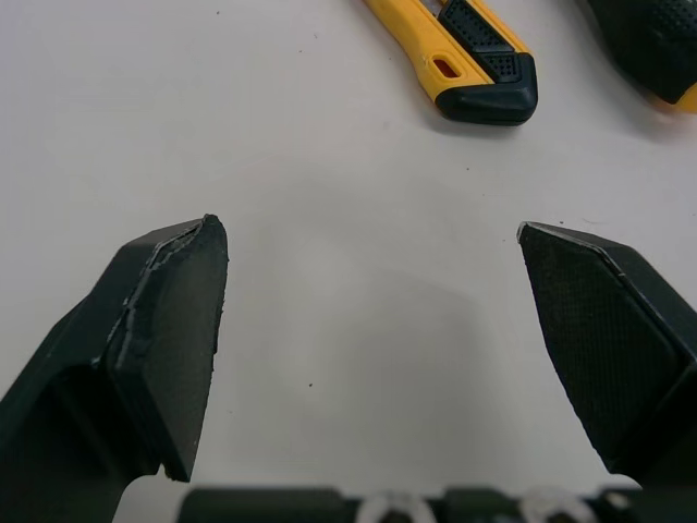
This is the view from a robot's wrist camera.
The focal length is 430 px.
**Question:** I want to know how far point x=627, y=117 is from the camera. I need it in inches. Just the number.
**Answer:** 6

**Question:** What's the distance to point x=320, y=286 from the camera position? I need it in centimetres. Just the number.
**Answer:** 11

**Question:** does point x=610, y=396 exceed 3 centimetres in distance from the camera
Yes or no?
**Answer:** yes

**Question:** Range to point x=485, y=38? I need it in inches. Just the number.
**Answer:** 6

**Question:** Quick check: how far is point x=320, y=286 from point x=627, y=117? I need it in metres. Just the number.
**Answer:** 0.13

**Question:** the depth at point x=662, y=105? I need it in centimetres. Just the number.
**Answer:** 15

